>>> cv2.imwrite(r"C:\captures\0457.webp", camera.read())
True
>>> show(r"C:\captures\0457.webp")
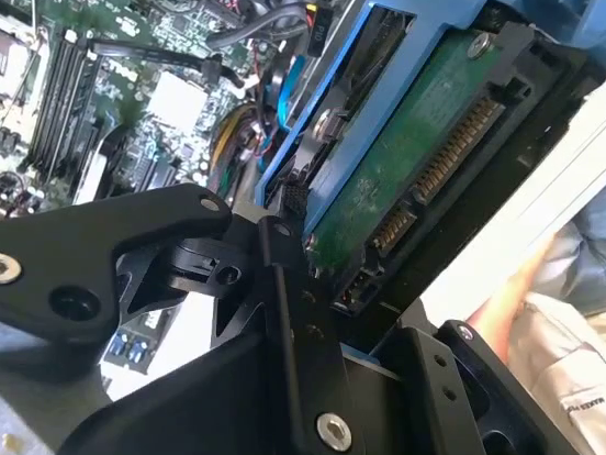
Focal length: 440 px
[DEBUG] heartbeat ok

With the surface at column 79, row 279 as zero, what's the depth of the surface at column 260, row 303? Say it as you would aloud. two centimetres
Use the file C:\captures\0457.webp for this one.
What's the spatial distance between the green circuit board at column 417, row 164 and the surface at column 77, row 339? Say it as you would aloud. seven centimetres
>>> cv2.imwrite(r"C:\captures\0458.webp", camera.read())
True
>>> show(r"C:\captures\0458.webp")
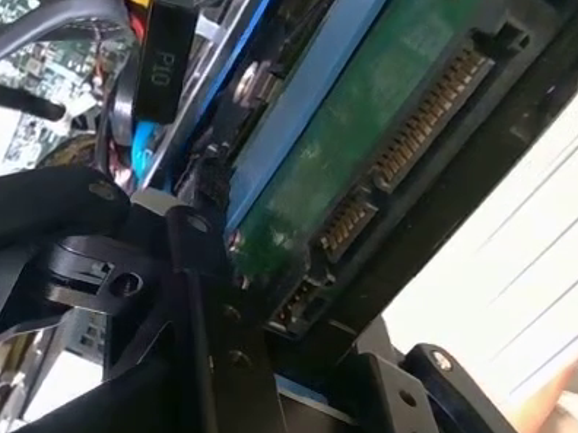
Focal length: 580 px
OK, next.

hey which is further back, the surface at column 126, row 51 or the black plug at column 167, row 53 the surface at column 126, row 51
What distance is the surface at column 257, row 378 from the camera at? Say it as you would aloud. eight centimetres
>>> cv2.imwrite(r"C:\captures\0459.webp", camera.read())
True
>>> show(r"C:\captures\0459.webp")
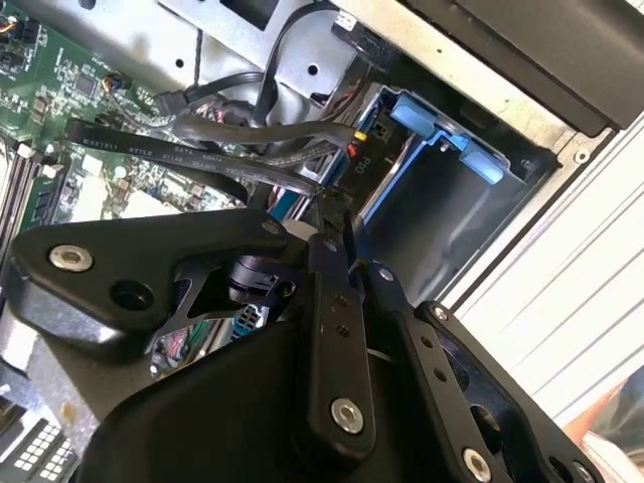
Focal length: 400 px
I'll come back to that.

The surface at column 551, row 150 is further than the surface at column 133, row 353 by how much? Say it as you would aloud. seven centimetres
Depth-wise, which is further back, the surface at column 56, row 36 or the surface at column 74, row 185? the surface at column 74, row 185
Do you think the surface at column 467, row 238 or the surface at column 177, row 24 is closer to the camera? the surface at column 467, row 238
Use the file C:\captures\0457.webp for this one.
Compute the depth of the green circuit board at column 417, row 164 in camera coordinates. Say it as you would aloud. ten centimetres
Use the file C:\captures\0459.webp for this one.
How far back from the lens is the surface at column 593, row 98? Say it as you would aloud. thirteen centimetres
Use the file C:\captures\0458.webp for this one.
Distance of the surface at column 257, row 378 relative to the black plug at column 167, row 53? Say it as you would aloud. six centimetres
